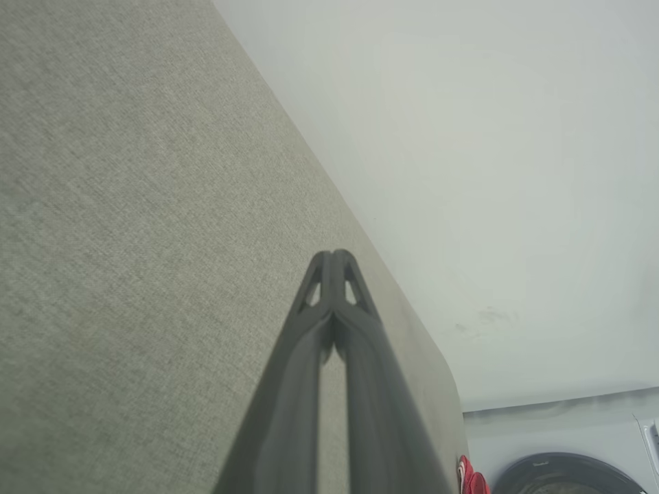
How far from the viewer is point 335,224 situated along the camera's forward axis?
0.410m

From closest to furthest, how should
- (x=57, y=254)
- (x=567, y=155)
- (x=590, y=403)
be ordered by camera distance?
(x=57, y=254)
(x=567, y=155)
(x=590, y=403)

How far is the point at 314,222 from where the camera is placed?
0.362 meters

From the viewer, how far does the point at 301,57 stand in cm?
54.3

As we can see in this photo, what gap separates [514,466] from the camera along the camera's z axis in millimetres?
1095

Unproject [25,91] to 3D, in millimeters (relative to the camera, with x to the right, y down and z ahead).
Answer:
(-144, -73, 156)

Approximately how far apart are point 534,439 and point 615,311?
1.922 feet

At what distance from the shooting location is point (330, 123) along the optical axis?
60.8 centimetres

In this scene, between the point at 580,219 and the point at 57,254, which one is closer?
the point at 57,254

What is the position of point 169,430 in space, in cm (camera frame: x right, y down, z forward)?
(-7.9, 9.1, 17.1)

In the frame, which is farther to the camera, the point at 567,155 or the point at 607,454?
the point at 607,454

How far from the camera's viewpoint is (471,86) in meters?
0.534

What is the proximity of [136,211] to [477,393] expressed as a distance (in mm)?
1278

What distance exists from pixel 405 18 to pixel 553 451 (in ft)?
4.295

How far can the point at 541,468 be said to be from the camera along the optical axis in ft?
3.490

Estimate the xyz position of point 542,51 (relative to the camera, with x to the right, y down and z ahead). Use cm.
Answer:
(33.3, -30.8, 48.6)

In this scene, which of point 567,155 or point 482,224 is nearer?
point 567,155

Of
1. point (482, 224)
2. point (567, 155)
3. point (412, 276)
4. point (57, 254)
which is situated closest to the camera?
point (57, 254)

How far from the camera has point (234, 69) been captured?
331 millimetres

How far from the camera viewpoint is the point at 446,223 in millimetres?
717

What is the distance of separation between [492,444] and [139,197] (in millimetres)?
1390

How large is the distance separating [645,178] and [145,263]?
0.829 metres

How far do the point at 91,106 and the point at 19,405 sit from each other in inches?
5.84
